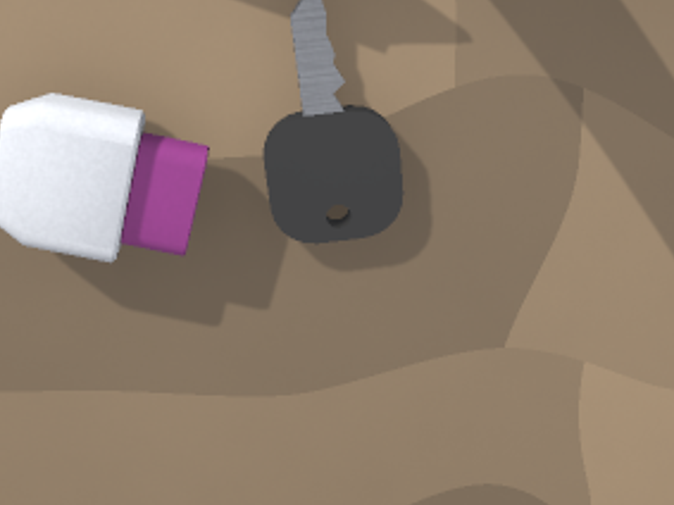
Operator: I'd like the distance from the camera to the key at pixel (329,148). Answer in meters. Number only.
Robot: 0.135
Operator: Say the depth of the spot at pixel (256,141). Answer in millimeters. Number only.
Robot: 137
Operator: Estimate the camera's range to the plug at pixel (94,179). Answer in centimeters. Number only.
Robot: 12.6
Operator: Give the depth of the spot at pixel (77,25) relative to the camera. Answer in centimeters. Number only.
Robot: 12.6
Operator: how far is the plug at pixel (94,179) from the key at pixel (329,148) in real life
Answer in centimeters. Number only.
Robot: 3.6
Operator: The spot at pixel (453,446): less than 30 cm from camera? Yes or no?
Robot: yes
